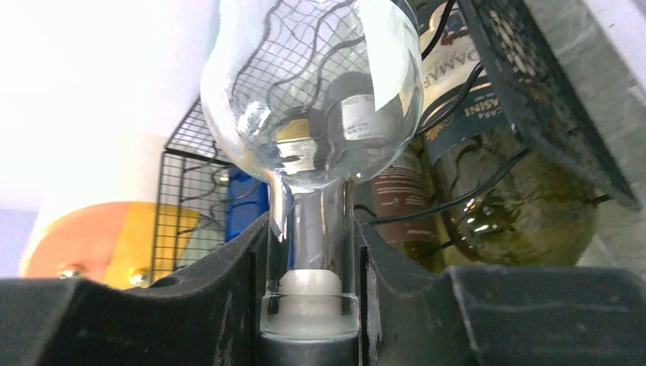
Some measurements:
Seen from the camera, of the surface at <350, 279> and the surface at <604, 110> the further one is the surface at <604, 110>.
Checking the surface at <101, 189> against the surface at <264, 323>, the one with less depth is the surface at <264, 323>.
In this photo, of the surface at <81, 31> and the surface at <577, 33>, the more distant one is the surface at <81, 31>.
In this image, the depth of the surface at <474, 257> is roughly 18.5 centimetres.
